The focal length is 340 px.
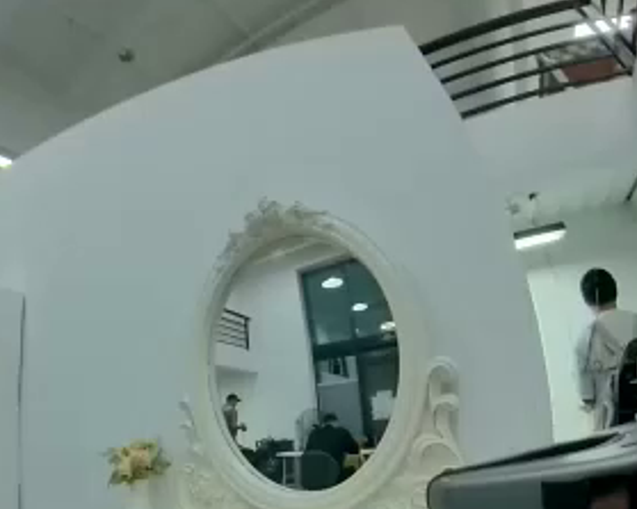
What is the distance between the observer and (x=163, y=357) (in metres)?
0.893

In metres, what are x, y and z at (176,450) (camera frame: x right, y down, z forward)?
(-0.345, 0.515, 0.762)

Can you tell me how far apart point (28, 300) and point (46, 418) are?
2.333 ft

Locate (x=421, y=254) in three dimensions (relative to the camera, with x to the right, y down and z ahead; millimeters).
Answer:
(200, -4, 741)

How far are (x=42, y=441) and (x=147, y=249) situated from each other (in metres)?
0.996

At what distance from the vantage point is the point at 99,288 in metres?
1.129

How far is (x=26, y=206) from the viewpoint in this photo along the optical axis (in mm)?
1789

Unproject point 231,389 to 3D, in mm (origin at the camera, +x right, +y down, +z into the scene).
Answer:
(-194, 320, 782)

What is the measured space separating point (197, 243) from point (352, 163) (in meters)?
0.469

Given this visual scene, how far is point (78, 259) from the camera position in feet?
4.125

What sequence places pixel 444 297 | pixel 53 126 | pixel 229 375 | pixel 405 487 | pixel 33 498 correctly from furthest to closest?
pixel 53 126
pixel 33 498
pixel 229 375
pixel 444 297
pixel 405 487

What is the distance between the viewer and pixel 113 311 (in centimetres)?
105.3

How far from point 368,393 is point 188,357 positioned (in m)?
0.457

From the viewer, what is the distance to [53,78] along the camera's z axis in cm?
390.1

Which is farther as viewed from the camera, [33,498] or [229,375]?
[33,498]

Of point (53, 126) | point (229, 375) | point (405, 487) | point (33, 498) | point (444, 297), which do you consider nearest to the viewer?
point (405, 487)

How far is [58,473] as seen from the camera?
888 mm

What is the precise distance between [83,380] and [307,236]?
950mm

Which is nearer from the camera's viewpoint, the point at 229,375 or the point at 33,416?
the point at 229,375

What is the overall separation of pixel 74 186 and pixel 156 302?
3.345 feet

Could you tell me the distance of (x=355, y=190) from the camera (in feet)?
2.801

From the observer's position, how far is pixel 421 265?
0.732 m

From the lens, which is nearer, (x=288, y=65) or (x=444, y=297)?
(x=444, y=297)
